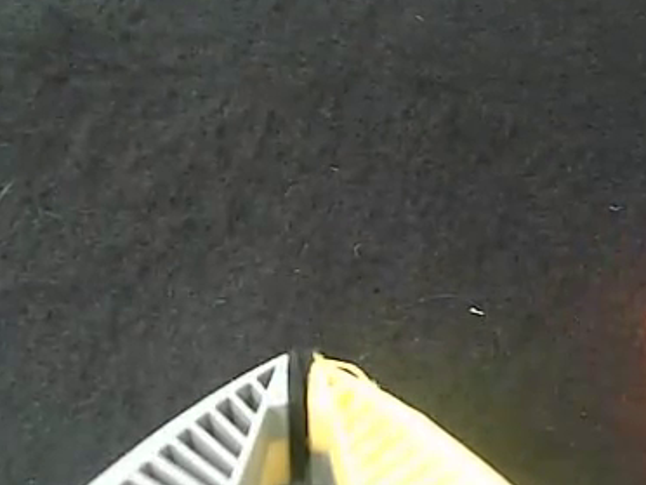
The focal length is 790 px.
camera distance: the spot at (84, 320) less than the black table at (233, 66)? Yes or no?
Yes.
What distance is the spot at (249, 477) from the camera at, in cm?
10.4 cm.
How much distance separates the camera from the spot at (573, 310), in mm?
182 mm.
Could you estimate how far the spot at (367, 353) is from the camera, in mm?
182 mm.
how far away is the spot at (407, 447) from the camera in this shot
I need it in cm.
10.8 cm.
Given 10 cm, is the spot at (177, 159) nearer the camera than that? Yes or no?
No.
